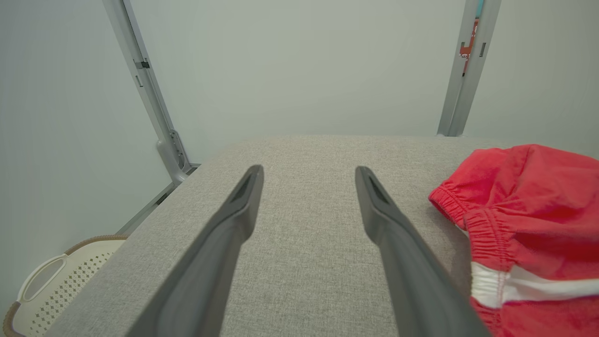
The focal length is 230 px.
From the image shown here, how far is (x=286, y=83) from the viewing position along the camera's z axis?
71.6cm

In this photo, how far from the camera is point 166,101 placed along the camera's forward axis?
833 mm

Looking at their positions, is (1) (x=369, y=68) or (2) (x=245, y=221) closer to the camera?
(2) (x=245, y=221)

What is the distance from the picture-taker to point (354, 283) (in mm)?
199

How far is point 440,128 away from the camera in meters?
0.698

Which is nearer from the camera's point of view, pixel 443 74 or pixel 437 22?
pixel 437 22

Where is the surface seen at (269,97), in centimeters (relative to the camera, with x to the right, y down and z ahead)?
(-9.8, -21.3, 75.2)

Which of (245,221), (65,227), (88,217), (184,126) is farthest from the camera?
(184,126)

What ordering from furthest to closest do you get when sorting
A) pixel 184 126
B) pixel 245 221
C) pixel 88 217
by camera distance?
1. pixel 184 126
2. pixel 88 217
3. pixel 245 221

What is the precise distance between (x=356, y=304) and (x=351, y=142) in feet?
0.945

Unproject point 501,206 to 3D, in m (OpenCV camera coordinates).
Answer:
(0.146, 0.032, 0.160)

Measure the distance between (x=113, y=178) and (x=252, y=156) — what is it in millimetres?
498

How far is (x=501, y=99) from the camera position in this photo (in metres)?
0.619

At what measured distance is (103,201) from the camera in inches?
23.75

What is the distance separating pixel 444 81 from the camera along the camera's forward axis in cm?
62.8

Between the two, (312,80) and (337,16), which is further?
(312,80)

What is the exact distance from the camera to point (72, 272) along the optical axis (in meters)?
0.521

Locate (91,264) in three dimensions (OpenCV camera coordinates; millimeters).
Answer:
(-531, 261, 556)

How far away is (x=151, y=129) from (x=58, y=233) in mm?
378

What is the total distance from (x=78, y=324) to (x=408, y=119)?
0.792 m

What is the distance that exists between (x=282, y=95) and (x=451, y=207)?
61.5cm

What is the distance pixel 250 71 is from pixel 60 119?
1.610ft

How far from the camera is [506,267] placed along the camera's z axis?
132 millimetres
